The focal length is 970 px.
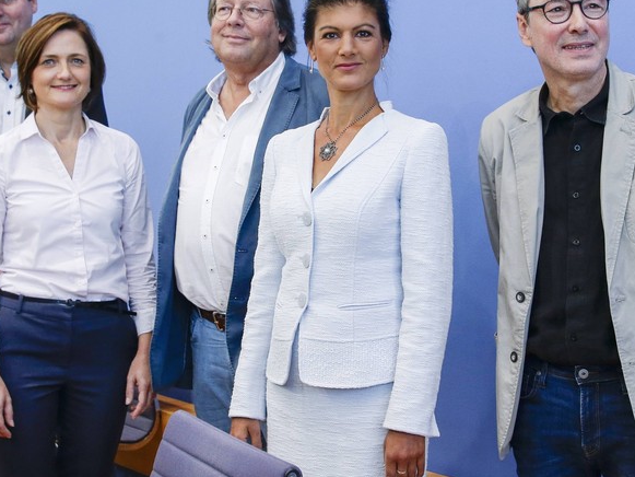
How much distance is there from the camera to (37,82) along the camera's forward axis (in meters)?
2.52

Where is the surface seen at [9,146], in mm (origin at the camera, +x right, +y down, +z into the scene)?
(-785, -236, 2462)

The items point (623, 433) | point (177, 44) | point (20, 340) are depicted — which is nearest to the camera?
point (623, 433)

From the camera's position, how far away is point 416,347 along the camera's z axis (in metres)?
1.87

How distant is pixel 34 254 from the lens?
2.44 m

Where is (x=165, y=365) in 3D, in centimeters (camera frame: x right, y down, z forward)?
(-39, 33, 248)

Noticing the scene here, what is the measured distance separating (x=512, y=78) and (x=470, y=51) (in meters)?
0.17

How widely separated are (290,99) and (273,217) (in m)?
0.48

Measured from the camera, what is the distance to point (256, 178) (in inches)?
90.9

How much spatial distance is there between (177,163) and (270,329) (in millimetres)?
626

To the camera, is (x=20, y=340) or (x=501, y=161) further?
(x=20, y=340)

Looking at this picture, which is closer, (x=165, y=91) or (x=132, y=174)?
(x=132, y=174)

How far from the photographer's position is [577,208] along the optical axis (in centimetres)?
192

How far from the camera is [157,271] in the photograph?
2.49 m

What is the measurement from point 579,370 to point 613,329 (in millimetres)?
104

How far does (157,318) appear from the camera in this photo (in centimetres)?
248

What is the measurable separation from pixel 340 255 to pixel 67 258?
0.86 meters

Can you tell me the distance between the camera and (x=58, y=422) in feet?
8.27

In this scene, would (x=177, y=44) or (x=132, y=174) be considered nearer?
(x=132, y=174)

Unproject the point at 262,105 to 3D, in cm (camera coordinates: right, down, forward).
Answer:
(-14, -34, 244)

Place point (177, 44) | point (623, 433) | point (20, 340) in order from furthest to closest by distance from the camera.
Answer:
point (177, 44) → point (20, 340) → point (623, 433)

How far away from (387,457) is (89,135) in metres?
1.24

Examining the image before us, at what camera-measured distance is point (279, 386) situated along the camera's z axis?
2019 mm
